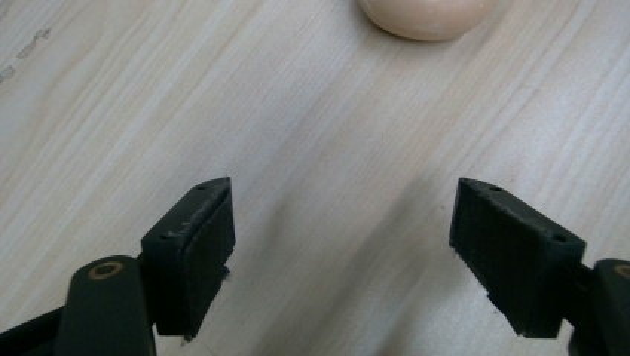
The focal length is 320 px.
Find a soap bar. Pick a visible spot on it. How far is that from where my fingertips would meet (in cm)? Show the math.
Where the fingertips would meet: at (342, 199), depth ≈ 11.4 cm
Soap bar: at (425, 20), depth ≈ 11.0 cm
Forward = object depth − fingertip depth = 11.0 − 11.4 = -0.4 cm
Right of the fingertips ≈ 2.8 cm
Down from the fingertips ≈ -6.2 cm
Total distance = √(forward² + right² + down²) = √((-0.4)² + 2.8² + (-6.2)²) = 6.8 cm
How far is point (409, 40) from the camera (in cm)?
13.0
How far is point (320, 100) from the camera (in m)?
0.130
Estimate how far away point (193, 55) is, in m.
0.138
